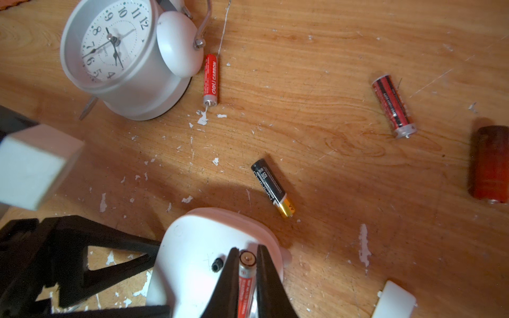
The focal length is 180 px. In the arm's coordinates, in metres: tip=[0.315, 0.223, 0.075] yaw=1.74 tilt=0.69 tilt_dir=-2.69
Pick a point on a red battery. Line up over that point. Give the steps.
Red battery: pixel (393, 105)
Going straight down, the gripper lands at: (250, 256)
Gap right in the picture ≈ 0.101 m
Gap up in the picture ≈ 0.093 m
Picture right, in the arm's axes = (cos(yaw), sin(yaw)) = (cos(1.74), sin(1.74)) = (-0.168, 0.986)
Picture up, in the arm's axes = (-sin(yaw), cos(yaw)) = (-0.986, -0.168)
Move = gap right * picture right + gap up * picture up = 0.101 * (-0.168, 0.986) + 0.093 * (-0.986, -0.168) = (-0.109, 0.084) m
New position = tip + move = (0.315, 0.223) + (-0.109, 0.084) = (0.206, 0.307) m
Distance to move = sqrt((-0.109)^2 + 0.084^2) = 0.138 m
Already lined up (within 0.02 m)? 0.138 >= 0.02, so no
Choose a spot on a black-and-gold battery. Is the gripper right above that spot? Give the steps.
Black-and-gold battery: pixel (269, 182)
Going straight down, the gripper lands at: (250, 256)
Gap right in the picture ≈ 0.006 m
Gap up in the picture ≈ 0.039 m
Picture right, in the arm's axes = (cos(yaw), sin(yaw)) = (cos(1.74), sin(1.74)) = (-0.168, 0.986)
Picture up, in the arm's axes = (-sin(yaw), cos(yaw)) = (-0.986, -0.168)
Move = gap right * picture right + gap up * picture up = 0.006 * (-0.168, 0.986) + 0.039 * (-0.986, -0.168) = (-0.039, -0.001) m
New position = tip + move = (0.315, 0.223) + (-0.039, -0.001) = (0.276, 0.222) m
Distance to move = sqrt((-0.039)^2 + (-0.001)^2) = 0.039 m
Lined up (within 0.02 m)? 0.039 >= 0.02, so no
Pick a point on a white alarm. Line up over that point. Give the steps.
White alarm: pixel (131, 49)
Going straight down, the gripper lands at: (250, 256)
Gap right in the picture ≈ -0.114 m
Gap up in the picture ≈ 0.148 m
Picture right, in the arm's axes = (cos(yaw), sin(yaw)) = (cos(1.74), sin(1.74)) = (-0.168, 0.986)
Picture up, in the arm's axes = (-sin(yaw), cos(yaw)) = (-0.986, -0.168)
Move = gap right * picture right + gap up * picture up = -0.114 * (-0.168, 0.986) + 0.148 * (-0.986, -0.168) = (-0.127, -0.137) m
New position = tip + move = (0.315, 0.223) + (-0.127, -0.137) = (0.188, 0.086) m
Distance to move = sqrt((-0.127)^2 + (-0.137)^2) = 0.187 m
Already lined up (within 0.02 m)? 0.187 >= 0.02, so no
